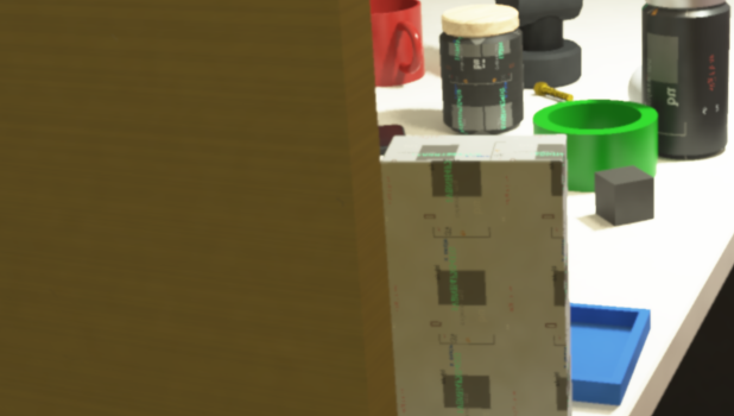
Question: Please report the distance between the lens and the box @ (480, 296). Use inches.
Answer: 28.0in.

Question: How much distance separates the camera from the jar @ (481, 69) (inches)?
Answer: 49.2in.

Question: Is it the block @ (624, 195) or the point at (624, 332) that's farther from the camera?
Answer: The block @ (624, 195).

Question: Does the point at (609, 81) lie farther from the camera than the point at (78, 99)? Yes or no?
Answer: Yes.

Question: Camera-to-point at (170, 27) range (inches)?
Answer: 16.5in.

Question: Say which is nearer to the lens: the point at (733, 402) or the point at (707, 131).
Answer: The point at (707, 131).

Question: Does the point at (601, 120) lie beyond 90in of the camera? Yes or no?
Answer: No.

